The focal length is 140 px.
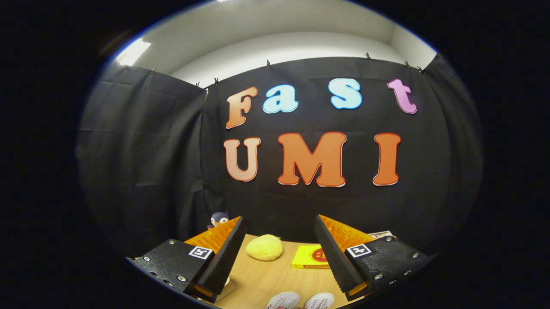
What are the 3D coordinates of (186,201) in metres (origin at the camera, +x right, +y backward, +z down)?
(-0.730, -0.895, 0.370)

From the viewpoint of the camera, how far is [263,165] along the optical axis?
0.842 metres

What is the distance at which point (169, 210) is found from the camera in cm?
75.6

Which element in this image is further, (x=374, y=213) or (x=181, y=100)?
(x=181, y=100)

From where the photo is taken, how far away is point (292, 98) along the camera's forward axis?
77.4 cm

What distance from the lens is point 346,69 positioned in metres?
0.641

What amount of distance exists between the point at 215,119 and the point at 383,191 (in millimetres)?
1291

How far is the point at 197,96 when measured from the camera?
1.024 meters

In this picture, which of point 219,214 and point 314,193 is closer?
point 219,214

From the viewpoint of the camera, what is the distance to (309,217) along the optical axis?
73.2cm

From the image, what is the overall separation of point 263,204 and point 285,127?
1.819ft

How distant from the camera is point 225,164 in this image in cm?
96.8

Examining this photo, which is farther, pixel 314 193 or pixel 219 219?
pixel 314 193

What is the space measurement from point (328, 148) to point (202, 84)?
1523 millimetres

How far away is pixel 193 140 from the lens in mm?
1005

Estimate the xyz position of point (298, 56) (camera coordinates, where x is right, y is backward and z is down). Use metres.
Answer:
(0.147, -0.778, -0.895)

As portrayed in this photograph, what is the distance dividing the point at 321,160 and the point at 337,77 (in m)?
0.602

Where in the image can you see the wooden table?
[262,279]
